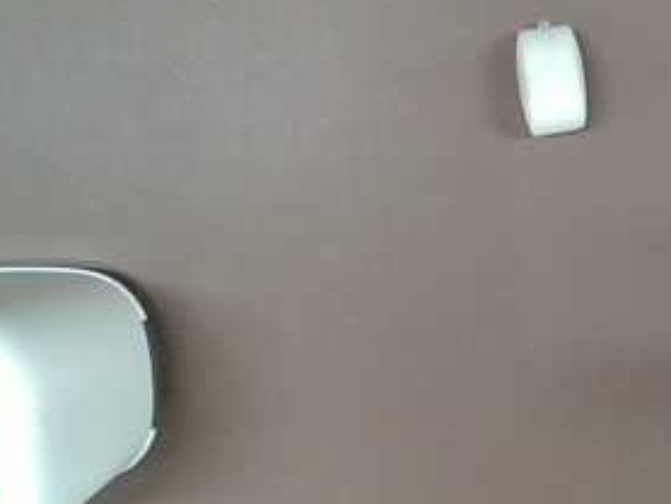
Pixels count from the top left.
The surface at (208, 271) and the surface at (609, 100) sit about 0.274 m from each other.
The surface at (609, 100) has a depth from the camera of 0.561 m.
From the surface at (353, 136) to the surface at (387, 288) it is 0.097 m.
The camera's distance to the surface at (360, 387) comes out to 0.604 m.
The range from the camera to the surface at (208, 271) is 0.612 m.
The range from the camera to the surface at (343, 495) is 0.614 m.
